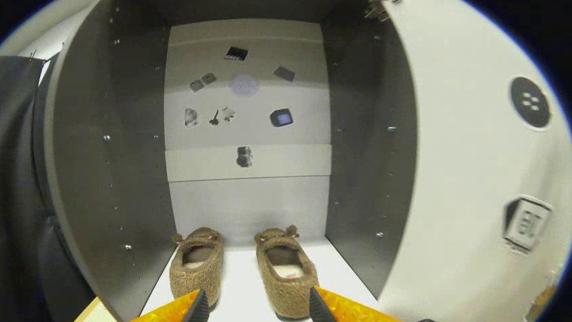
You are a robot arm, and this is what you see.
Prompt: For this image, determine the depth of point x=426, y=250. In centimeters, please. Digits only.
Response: 17.4

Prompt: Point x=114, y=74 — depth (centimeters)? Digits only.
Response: 19.6

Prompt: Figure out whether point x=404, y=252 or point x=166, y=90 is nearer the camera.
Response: point x=404, y=252

